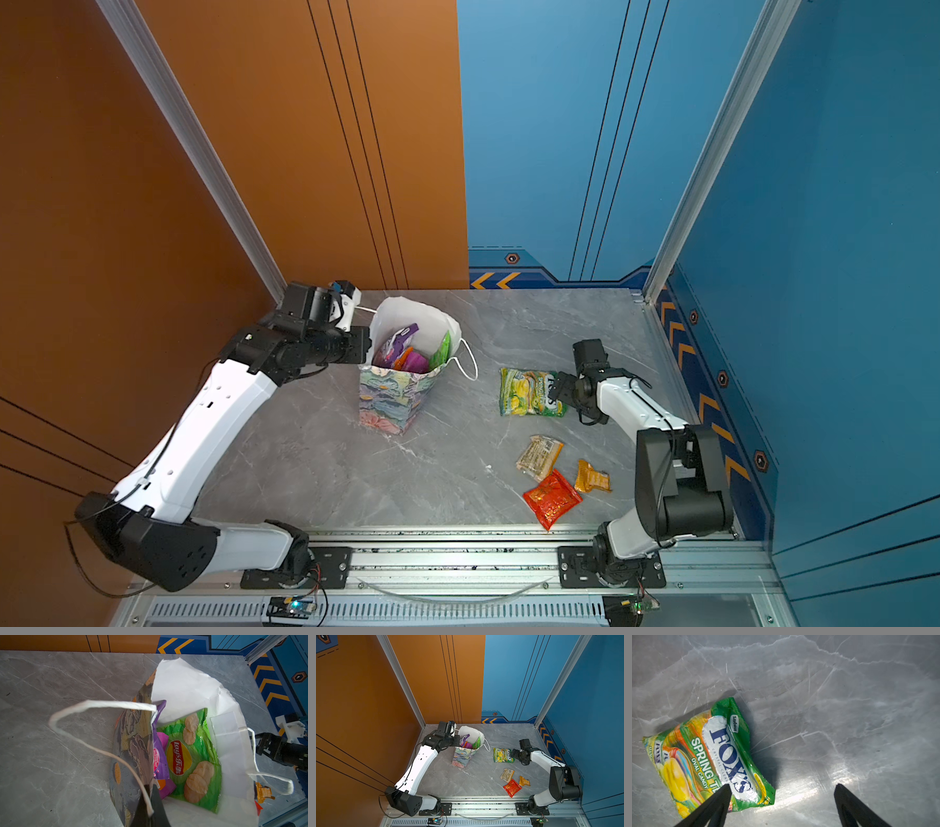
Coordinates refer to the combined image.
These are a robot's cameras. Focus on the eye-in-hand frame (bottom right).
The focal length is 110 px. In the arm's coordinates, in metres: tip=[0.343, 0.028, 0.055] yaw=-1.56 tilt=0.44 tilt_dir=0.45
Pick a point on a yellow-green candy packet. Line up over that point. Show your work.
Yellow-green candy packet: at (707, 754)
Where the gripper would land: (787, 768)
Gap right in the image: about -0.090 m
Gap up in the image: about 0.020 m
Image right, in the arm's axes = (cos(yaw), sin(yaw)) = (cos(-1.56), sin(-1.56)) = (0.011, -1.000)
Image up, in the arm's axes = (-sin(yaw), cos(yaw)) = (1.000, 0.011)
Move = gap right * image right + gap up * image up = -0.090 * (0.011, -1.000) + 0.020 * (1.000, 0.011) = (0.019, 0.090) m
New position = tip + move = (0.343, 0.028) + (0.019, 0.090) = (0.362, 0.118) m
Length of the move = sqrt(0.019^2 + 0.090^2) = 0.092 m
Lined up already (within 0.02 m)? 0.092 >= 0.02, so no
